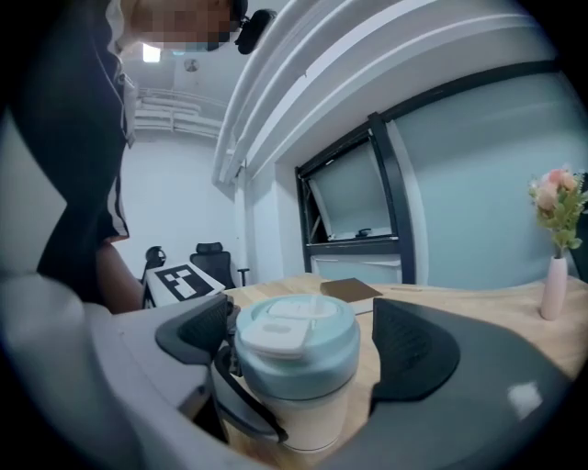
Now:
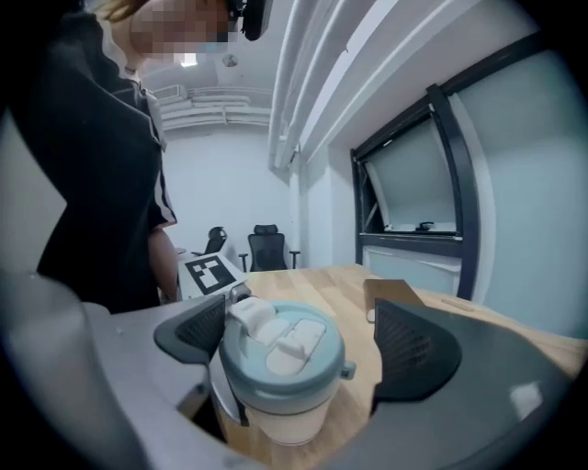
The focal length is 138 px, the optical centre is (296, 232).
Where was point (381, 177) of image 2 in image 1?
[323, 193]
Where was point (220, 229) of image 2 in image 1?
[159, 250]
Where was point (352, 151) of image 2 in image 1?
[297, 168]
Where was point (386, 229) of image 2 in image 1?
[329, 238]
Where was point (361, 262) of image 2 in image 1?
[311, 271]
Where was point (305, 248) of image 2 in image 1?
[253, 264]
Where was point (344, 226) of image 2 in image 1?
[291, 238]
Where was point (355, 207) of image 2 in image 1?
[300, 221]
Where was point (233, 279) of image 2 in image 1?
[211, 288]
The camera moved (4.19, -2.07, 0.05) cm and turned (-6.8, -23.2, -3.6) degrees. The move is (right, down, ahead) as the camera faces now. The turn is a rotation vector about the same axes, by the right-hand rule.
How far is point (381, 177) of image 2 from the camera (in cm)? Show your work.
Same point in image 1: (323, 193)
Lens distortion: too large to triangulate
Estimated depth ≈ 114.0 cm
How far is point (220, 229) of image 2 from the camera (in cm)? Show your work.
Same point in image 1: (159, 250)
Lens distortion: too large to triangulate
Estimated depth ≈ 172.5 cm
